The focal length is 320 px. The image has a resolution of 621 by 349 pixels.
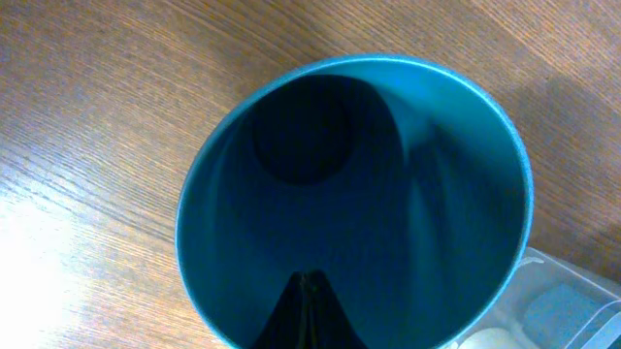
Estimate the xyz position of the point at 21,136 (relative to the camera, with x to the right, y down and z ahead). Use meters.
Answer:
(-0.202, -0.027, 0.217)

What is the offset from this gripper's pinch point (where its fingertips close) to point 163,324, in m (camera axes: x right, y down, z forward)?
(-0.131, 0.099, 0.184)

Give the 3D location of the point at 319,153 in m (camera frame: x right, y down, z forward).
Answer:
(0.006, -0.016, 0.236)

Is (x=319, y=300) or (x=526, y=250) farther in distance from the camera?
(x=526, y=250)

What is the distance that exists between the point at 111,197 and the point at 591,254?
44.2cm

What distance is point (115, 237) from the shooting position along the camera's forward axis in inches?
9.77

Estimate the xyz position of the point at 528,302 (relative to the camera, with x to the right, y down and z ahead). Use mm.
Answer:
(214, 126, 307)

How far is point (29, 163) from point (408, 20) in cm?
28.9

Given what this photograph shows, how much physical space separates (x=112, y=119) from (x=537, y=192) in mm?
353

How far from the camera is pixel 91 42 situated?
0.670 feet

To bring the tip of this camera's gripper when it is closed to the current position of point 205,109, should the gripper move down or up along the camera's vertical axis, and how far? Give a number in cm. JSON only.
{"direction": "up", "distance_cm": 8.1}

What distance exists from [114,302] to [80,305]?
0.03 m

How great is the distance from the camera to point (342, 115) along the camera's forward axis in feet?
0.75

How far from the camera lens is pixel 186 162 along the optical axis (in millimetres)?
236

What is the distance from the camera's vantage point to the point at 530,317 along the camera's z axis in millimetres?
299

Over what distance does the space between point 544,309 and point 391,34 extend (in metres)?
0.27

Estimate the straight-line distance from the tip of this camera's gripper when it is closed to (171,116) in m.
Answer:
0.18

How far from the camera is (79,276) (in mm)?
256

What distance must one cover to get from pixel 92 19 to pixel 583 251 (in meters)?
0.46

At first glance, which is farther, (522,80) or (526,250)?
(526,250)

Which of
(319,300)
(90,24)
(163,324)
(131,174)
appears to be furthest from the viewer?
(163,324)

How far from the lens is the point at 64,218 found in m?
0.24

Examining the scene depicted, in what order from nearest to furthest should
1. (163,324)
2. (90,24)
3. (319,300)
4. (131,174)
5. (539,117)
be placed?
(319,300) < (90,24) < (131,174) < (539,117) < (163,324)

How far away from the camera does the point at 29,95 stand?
0.21m

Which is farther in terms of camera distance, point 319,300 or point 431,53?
point 431,53

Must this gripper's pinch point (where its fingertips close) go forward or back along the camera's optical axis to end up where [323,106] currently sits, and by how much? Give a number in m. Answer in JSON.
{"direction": "forward", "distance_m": 0.132}

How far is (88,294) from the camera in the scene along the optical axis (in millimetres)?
261
